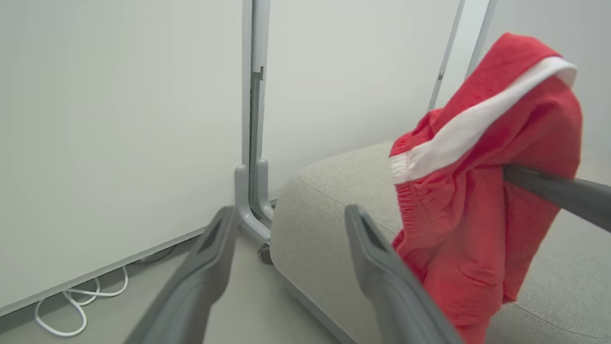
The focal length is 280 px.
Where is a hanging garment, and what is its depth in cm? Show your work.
Pixel: (480, 184)
Edge pixels: (393, 143), (553, 221)
Size in pixels = sqrt((553 - 393)**2 + (221 - 143)**2) = 178 px
Actual size ~ 11.7 cm
Depth = focal length * actual size / size in pixels = 280 * 11.7 / 178 = 18.4 cm
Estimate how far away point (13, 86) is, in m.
0.423
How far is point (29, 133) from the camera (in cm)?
46.2
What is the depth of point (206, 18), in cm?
59.0
